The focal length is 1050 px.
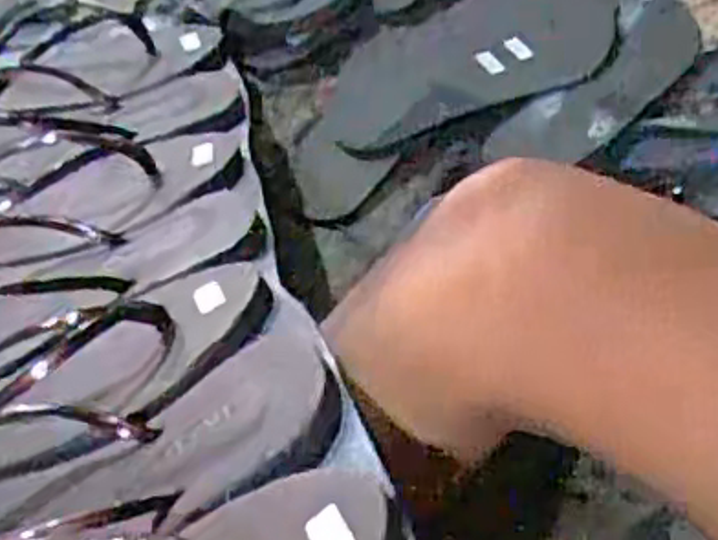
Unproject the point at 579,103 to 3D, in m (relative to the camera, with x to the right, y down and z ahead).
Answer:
(0.158, -0.118, 0.750)

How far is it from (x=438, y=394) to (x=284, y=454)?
67 mm

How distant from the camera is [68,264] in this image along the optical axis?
0.570m

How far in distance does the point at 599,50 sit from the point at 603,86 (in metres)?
0.041

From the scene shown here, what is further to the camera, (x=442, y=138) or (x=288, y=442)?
(x=442, y=138)

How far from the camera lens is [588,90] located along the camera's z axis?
767 millimetres

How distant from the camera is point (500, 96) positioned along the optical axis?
2.540 ft

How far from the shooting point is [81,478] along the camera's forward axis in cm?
42.6

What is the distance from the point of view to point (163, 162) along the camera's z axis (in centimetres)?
64.4

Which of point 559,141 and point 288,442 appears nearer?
point 288,442

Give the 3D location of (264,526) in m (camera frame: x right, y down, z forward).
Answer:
(-0.033, 0.090, 0.366)

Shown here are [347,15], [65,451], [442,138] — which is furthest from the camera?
[347,15]

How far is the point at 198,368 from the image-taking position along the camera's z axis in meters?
0.448

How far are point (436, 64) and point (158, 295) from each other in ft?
1.097

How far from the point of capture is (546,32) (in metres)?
0.798

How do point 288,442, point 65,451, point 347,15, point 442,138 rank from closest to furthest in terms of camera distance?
1. point 288,442
2. point 65,451
3. point 442,138
4. point 347,15

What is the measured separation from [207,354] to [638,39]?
1.602 feet

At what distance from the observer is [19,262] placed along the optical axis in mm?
586

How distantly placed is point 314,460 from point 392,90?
17.04 inches

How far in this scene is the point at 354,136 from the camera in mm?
735

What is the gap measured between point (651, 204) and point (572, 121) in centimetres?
33.0

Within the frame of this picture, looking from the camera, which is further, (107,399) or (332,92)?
(332,92)

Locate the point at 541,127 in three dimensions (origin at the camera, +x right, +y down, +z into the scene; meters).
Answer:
(0.126, -0.098, 0.724)
